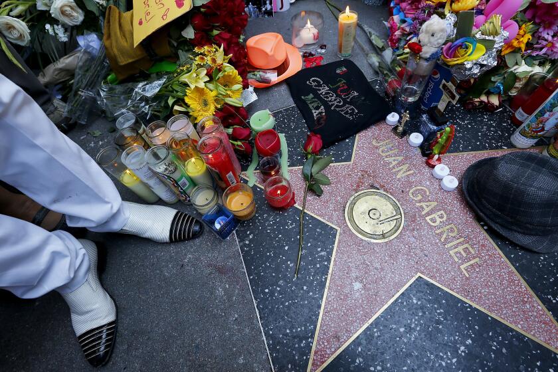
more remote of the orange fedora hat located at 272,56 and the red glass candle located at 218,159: orange fedora hat
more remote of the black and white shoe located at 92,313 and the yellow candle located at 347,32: yellow candle
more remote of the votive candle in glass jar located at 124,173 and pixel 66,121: pixel 66,121
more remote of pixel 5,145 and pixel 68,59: pixel 68,59
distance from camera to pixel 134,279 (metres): 0.809
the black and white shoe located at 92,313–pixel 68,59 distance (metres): 0.799
